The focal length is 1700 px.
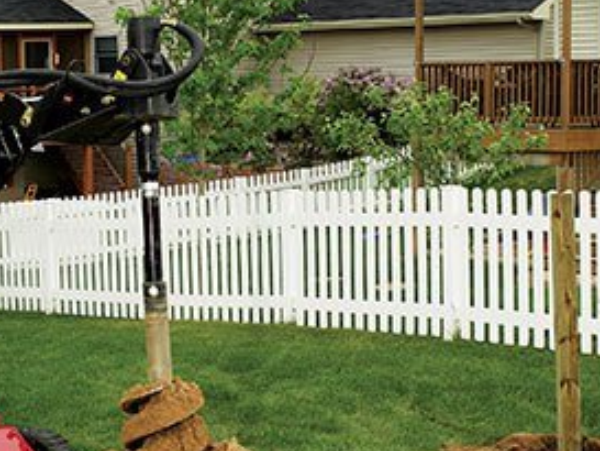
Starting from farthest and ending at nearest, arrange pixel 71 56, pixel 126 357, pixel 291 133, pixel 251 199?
pixel 71 56
pixel 291 133
pixel 251 199
pixel 126 357

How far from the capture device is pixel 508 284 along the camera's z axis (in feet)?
46.0

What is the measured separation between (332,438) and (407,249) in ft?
14.7

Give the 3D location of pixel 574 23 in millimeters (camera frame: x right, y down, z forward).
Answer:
(4230, -3113, 26504)

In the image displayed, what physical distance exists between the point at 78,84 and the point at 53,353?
21.9 feet

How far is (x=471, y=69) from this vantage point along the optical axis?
2456 cm

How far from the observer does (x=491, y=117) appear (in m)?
24.1

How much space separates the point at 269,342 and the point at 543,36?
17.5 m

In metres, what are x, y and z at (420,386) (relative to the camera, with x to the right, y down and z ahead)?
(0.86, 1.14, 12.08)

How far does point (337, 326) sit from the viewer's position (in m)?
15.4

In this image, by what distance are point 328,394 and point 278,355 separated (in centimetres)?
186

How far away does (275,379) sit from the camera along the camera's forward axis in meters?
12.6

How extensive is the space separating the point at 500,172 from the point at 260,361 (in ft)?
19.3

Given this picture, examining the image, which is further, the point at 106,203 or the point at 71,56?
the point at 71,56

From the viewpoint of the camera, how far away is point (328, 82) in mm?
34561

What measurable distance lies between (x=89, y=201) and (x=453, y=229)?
5.12 m

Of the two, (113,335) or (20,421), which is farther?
(113,335)

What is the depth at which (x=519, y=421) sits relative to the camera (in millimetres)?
11005

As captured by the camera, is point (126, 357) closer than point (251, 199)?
Yes

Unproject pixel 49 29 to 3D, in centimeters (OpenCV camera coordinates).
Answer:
(-586, -457, 3981)

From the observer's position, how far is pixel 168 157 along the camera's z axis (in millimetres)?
26689

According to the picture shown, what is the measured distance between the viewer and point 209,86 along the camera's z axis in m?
25.6

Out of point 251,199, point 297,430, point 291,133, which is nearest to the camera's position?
point 297,430
